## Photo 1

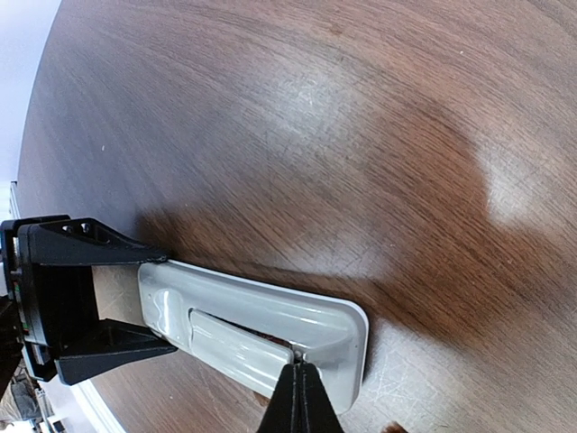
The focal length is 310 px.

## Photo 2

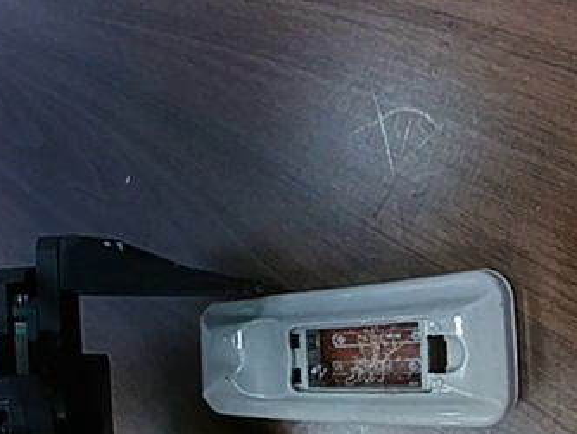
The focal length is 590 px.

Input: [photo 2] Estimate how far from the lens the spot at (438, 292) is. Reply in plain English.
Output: From the look of it, the spot at (438, 292) is 0.181 m from the camera.
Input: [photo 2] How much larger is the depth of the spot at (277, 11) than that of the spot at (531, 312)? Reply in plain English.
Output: The spot at (277, 11) is farther from the camera than the spot at (531, 312) by 0.081 m.
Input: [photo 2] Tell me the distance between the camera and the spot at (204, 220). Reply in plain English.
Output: The photo places the spot at (204, 220) at a depth of 0.276 m.
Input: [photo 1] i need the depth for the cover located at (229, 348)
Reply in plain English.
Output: The distance from the camera to the cover located at (229, 348) is 0.121 m.
